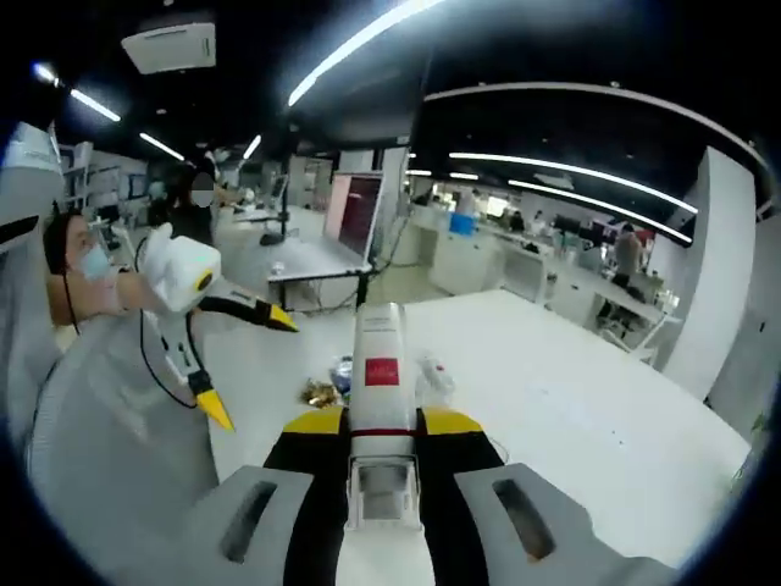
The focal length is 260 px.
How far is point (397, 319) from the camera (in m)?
0.143
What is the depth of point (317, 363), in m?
0.479
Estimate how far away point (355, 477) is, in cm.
7.9
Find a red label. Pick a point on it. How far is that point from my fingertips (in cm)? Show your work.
Where the fingertips would meet: pixel (407, 400), depth ≈ 12.8 cm
Red label: pixel (381, 369), depth ≈ 11.6 cm
Forward = object depth − fingertip depth = 11.6 − 12.8 = -1.2 cm
Right of the fingertips ≈ -1.3 cm
Down from the fingertips ≈ -2.1 cm
Straight-line distance = √(forward² + right² + down²) = √((-1.2)² + (-1.3)² + (-2.1)²) = 2.7 cm
